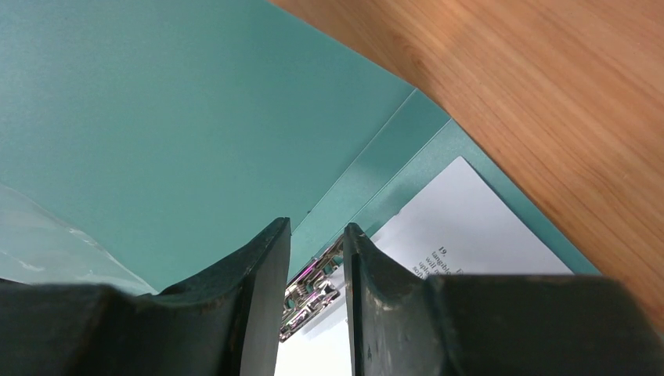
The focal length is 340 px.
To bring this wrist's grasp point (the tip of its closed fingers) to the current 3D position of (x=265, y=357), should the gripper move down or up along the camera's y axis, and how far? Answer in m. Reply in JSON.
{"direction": "down", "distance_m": 0.035}

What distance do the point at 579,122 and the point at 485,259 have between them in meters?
0.064

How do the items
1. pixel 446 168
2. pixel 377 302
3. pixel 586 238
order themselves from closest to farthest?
pixel 377 302 < pixel 586 238 < pixel 446 168

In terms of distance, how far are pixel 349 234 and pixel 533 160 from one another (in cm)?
7.7

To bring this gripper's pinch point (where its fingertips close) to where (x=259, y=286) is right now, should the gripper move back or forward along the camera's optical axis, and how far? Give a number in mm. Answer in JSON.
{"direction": "back", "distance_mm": 56}

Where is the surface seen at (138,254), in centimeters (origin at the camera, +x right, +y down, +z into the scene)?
(-13.7, 4.9, 24.2)

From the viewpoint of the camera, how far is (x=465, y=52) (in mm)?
138

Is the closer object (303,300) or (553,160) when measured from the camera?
(553,160)

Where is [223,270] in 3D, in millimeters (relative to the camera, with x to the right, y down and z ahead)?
(-28, 22, 88)

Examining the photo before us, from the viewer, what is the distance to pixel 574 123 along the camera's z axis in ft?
0.390

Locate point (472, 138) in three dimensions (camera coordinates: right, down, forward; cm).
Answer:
(6.1, -2.0, 14.1)

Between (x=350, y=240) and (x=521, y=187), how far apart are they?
0.073 m

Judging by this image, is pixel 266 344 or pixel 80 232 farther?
pixel 80 232

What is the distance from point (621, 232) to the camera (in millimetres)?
115

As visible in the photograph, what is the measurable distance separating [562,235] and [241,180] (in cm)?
15.7

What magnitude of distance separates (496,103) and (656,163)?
0.053 m

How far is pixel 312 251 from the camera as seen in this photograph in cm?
20.4

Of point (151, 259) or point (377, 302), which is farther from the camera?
point (151, 259)

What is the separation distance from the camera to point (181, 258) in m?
0.243

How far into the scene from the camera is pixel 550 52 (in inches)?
4.72

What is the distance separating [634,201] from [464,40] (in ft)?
0.277

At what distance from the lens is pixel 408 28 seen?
0.498 ft

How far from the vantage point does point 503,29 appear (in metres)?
0.128

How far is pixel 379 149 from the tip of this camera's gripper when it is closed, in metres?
0.051

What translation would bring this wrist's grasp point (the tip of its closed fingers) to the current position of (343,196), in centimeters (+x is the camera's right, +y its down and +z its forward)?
(1.4, -1.2, 3.8)

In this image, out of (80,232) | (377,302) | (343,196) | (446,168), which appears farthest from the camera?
(80,232)

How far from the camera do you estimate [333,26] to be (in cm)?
17.7
